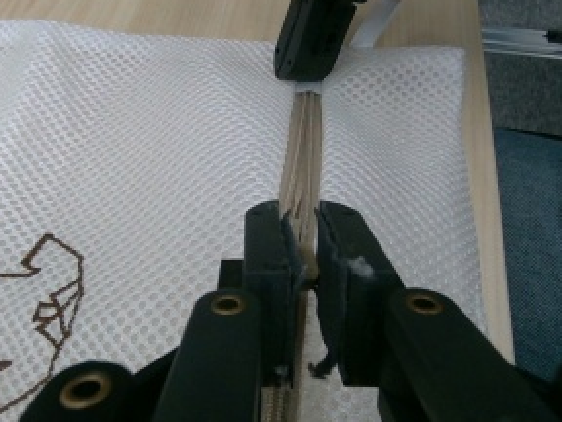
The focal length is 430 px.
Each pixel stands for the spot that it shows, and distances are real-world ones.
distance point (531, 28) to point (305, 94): 124.7 centimeters
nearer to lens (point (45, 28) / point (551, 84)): point (45, 28)
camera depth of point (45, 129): 18.6 centimeters
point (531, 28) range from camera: 115.8 centimeters
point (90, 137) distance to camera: 18.8 centimeters
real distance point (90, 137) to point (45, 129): 2.0 centimeters
